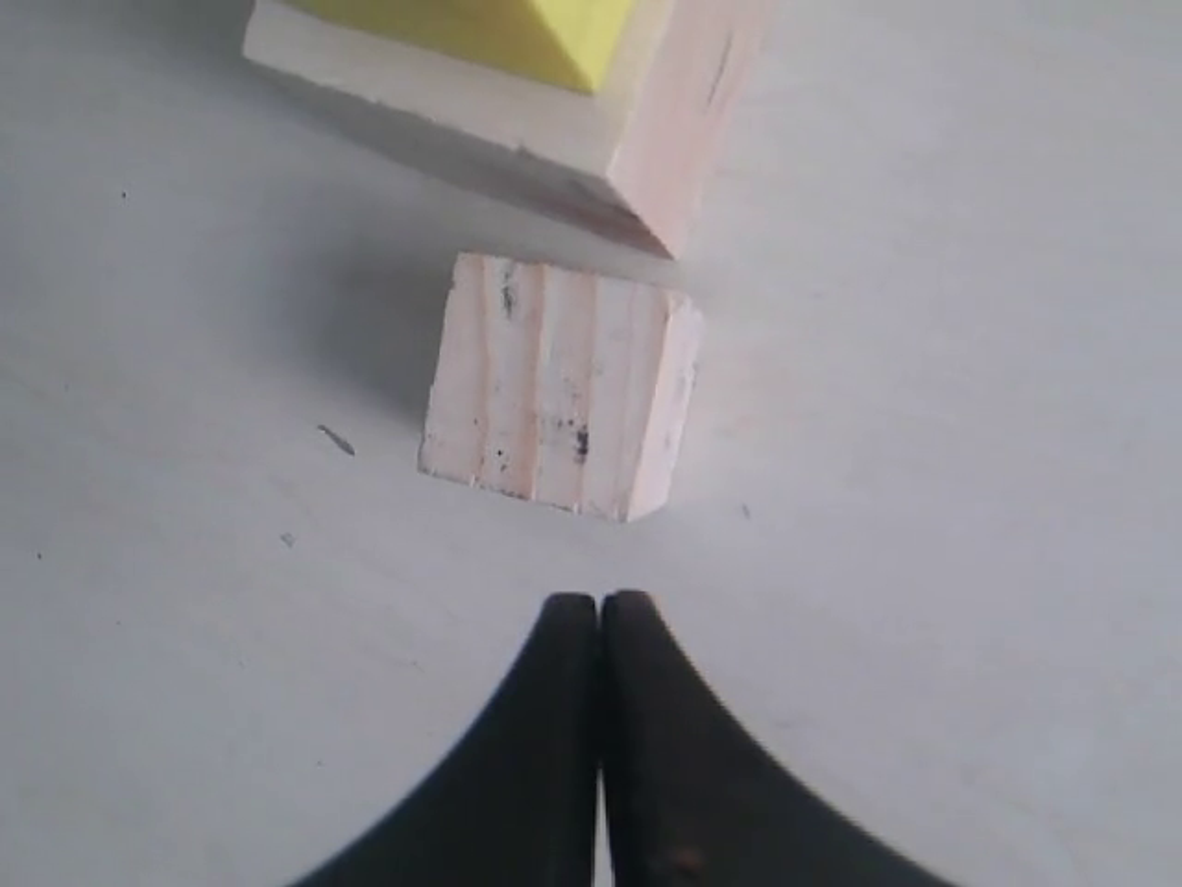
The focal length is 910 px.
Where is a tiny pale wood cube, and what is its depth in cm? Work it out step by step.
Pixel: (564, 377)
Edge pixels: (538, 502), (584, 274)
Apparent size = sqrt((584 - 538)**2 + (502 - 274)**2) = 233 px
Real size ~ 4.9 cm
Depth = focal length * real size / apparent size = 910 * 4.9 / 233 = 19.1 cm
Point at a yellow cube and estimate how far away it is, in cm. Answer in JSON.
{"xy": [551, 41], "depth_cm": 13.9}
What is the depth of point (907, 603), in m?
0.221
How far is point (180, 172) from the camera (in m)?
0.276
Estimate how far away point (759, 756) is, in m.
0.079
